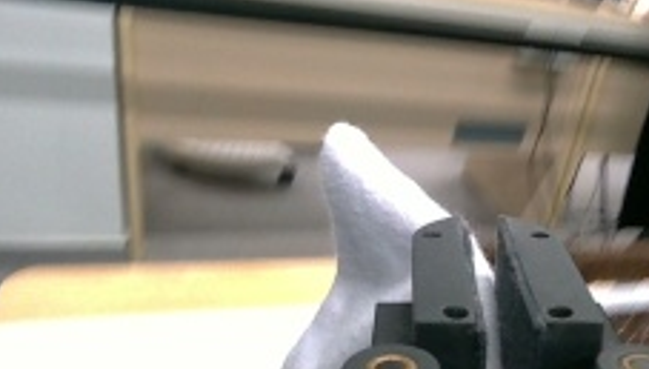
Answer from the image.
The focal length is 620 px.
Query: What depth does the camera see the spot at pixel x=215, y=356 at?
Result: I'd estimate 42 centimetres.
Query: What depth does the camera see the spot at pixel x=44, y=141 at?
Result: I'd estimate 142 centimetres.
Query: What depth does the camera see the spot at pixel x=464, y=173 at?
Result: I'd estimate 236 centimetres.
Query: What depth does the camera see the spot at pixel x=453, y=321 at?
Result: I'd estimate 8 centimetres.
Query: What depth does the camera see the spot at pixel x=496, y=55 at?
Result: I'd estimate 159 centimetres.
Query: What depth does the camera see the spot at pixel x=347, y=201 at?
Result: I'd estimate 14 centimetres.
